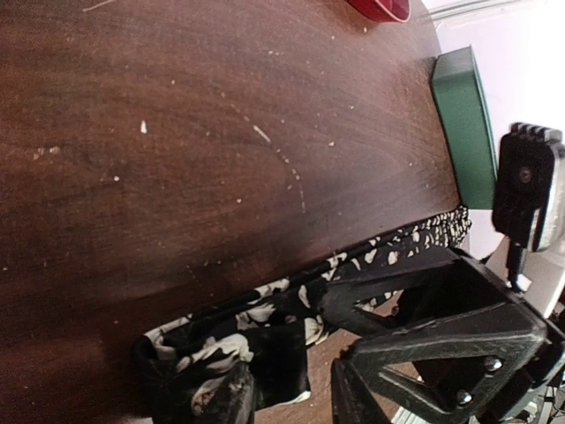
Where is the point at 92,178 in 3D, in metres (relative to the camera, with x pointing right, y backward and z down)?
(-0.065, -0.082, -0.014)

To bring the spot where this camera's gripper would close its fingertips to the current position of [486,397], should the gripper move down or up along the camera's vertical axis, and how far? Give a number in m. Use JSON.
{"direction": "down", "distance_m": 0.026}

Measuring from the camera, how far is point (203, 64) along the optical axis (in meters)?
0.115

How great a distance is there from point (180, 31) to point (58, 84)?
0.058 meters

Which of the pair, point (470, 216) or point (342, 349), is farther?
point (470, 216)

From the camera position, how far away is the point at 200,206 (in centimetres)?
11.4

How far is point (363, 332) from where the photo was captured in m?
0.143

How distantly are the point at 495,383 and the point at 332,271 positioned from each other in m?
0.105

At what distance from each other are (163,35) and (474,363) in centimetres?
18.9

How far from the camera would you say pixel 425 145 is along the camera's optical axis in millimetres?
359

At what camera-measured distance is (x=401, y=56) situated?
1.062ft

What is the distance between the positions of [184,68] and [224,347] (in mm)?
112

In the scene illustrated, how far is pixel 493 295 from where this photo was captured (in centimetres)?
11.5

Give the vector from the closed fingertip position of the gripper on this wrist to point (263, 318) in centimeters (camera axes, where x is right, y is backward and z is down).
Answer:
(-1.3, -3.1, -1.0)

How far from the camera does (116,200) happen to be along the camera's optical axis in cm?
8.8

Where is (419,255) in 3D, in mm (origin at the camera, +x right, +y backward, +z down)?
(69, -149, 19)

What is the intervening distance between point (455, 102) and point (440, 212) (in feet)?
0.613

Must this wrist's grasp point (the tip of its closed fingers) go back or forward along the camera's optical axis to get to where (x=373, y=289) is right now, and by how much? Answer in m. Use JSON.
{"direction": "forward", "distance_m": 0.039}

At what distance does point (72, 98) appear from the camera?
7.5cm

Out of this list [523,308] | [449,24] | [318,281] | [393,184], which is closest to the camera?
[523,308]

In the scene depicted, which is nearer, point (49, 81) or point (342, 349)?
point (49, 81)

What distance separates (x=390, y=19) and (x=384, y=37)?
1.44 inches

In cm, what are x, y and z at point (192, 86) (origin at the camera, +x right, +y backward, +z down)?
(-4.1, -11.1, -5.6)

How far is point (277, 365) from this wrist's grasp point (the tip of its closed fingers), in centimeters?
1.5

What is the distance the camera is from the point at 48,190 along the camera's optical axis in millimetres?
70

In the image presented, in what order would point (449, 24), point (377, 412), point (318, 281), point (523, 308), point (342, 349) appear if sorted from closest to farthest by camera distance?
point (377, 412) < point (523, 308) < point (318, 281) < point (342, 349) < point (449, 24)

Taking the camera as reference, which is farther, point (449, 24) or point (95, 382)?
point (449, 24)
